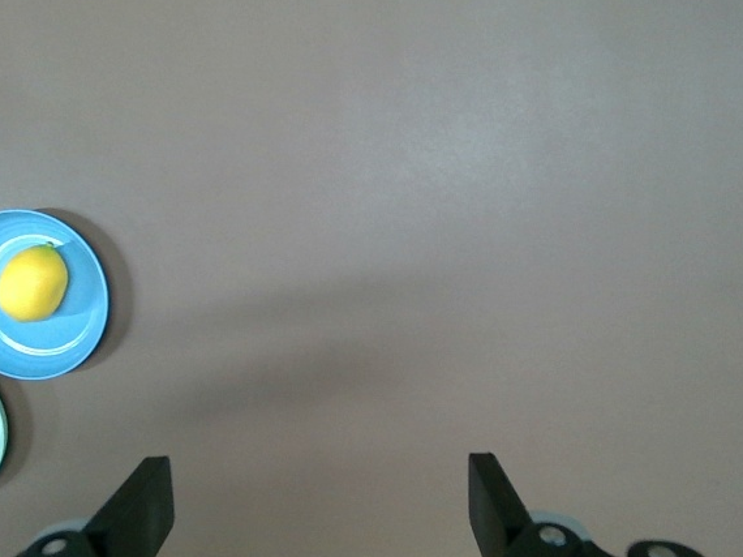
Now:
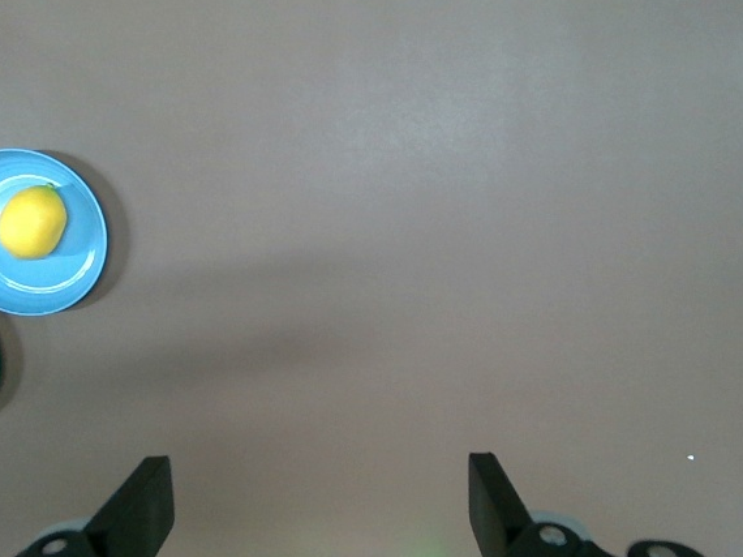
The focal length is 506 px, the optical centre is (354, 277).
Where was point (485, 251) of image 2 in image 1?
[516, 286]
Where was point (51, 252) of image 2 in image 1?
[54, 312]
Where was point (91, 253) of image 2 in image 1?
[94, 311]
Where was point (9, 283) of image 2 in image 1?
[15, 346]
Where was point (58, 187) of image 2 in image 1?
[58, 245]
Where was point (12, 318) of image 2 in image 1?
[18, 383]
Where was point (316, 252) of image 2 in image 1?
[328, 298]
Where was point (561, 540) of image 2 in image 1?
on the gripper
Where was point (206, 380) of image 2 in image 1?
[219, 441]
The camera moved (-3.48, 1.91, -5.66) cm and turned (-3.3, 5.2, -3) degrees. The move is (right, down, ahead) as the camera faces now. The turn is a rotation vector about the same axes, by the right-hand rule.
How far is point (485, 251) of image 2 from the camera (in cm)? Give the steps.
Match in image 1: (516, 286)
Lens distortion: small
Corrected for the turn = (516, 286) rotated by (3.3, -5.2, 3) degrees = (467, 264)
Shift in x = 467 - 485 = -18 px
Pixels from centre = 467 - 354 = 113 px
Depth = (focal length × move right - pixels from centre × move ahead) / shift = (506 × (-3.48) - 113 × (-5.66)) / (-18) = (-1760.88 - (-639.58)) / (-18) = -1121.3 / (-18) = 62.3 cm
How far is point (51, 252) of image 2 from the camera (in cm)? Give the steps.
Match in image 1: (54, 312)
Lens distortion: small
Corrected for the turn = (54, 312) rotated by (3.3, -5.2, 3) degrees = (-12, 266)
Shift in x = -12 - 51 = -63 px
Pixels from centre = -12 - 354 = -366 px
Depth = (focal length × move right - pixels from centre × move ahead) / shift = (506 × (-3.48) - (-366) × (-5.66)) / (-63) = (-1760.88 - 2071.56) / (-63) = -3832.44 / (-63) = 60.8 cm
